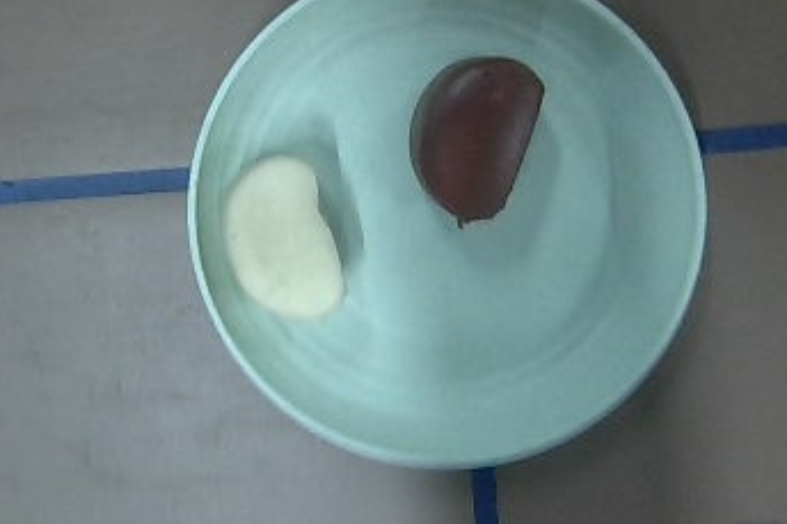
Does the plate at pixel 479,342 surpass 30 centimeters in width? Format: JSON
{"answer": false}
